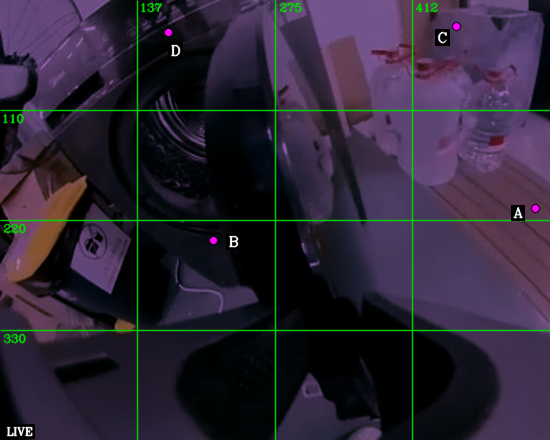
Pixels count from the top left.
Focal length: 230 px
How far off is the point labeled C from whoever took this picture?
69.3 cm
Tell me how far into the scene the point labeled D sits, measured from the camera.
31.6 cm
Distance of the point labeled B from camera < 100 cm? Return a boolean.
true
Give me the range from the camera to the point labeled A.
57.9 cm
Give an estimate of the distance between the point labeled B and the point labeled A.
124.9 cm
